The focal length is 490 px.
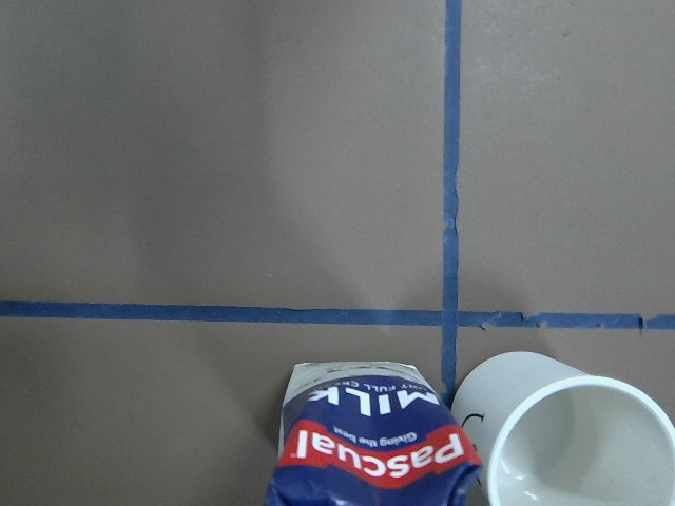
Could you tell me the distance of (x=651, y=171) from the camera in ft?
1.05

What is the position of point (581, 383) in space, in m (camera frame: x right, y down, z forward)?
(0.117, 0.061, 0.235)

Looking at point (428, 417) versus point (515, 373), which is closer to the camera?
point (428, 417)

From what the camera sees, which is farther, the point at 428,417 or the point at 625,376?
the point at 625,376

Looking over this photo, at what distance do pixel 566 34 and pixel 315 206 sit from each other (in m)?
0.20

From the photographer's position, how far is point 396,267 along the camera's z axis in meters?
0.31

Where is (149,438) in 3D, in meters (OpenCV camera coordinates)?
(-0.117, 0.113, 0.304)

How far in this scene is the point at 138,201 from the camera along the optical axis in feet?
1.00

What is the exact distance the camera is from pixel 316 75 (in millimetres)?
310

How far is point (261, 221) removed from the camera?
1.011 feet

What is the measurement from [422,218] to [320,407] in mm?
149

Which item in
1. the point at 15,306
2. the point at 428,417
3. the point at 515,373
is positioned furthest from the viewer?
the point at 15,306

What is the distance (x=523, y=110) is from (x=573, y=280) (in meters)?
0.12

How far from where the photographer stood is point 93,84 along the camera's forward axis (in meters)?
0.30

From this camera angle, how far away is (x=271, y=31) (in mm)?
309

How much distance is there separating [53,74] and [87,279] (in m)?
0.13

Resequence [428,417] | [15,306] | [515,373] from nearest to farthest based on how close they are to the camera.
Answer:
[428,417], [515,373], [15,306]

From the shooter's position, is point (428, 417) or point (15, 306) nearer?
point (428, 417)

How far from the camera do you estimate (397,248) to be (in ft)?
1.02

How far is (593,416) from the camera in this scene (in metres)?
0.28

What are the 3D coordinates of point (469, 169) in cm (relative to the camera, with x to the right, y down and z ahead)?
(8.4, -5.6, 31.4)

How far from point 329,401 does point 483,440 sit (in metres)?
0.09

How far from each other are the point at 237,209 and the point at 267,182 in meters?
0.03
